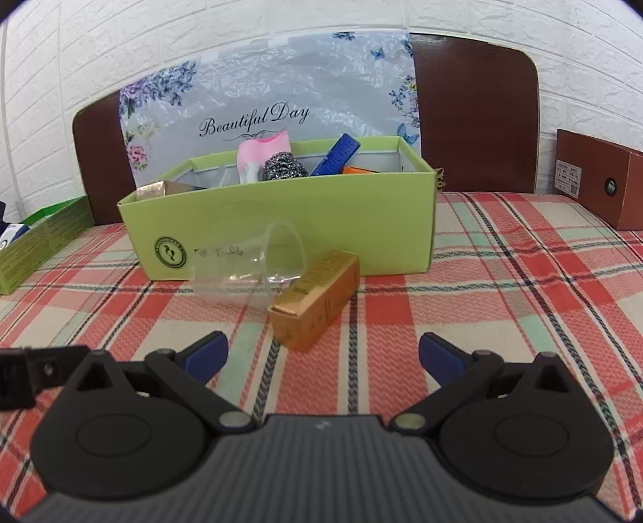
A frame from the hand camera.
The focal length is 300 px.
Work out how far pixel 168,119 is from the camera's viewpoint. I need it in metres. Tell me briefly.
Depth: 0.395 m.
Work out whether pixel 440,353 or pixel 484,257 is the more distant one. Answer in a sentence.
That would be pixel 484,257.
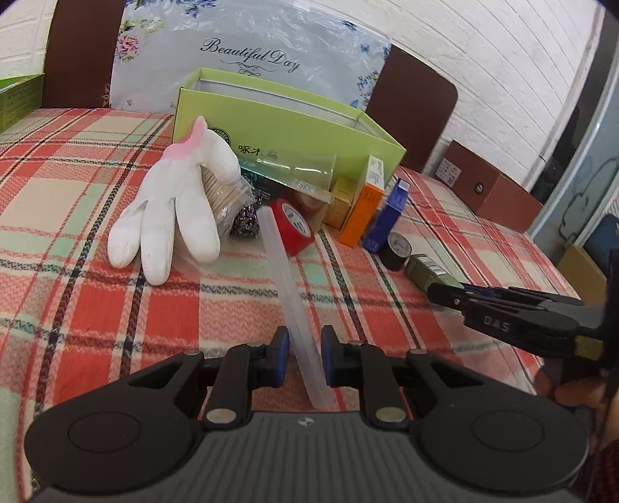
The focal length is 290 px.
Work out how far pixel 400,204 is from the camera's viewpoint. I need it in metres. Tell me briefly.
Depth: 0.267 m.
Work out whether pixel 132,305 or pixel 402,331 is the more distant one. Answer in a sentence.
That would be pixel 402,331.
